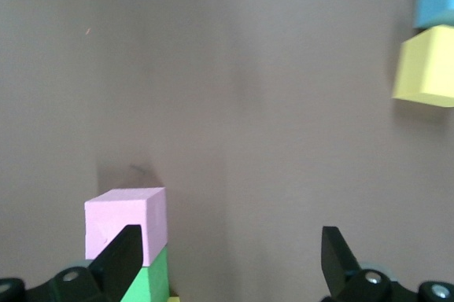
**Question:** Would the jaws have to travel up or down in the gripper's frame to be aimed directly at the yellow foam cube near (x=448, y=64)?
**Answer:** Up

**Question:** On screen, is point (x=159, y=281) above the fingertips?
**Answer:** No

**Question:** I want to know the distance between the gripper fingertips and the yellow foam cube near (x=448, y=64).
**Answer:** About 9.6 inches

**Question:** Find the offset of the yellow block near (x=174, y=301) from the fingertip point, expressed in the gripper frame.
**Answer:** 2.9 inches left, 5.6 inches down, 6.1 inches forward

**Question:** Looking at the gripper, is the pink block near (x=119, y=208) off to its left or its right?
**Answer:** Left

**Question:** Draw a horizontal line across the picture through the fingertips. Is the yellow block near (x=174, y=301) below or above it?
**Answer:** Below

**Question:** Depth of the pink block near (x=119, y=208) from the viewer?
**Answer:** About 10.8 inches

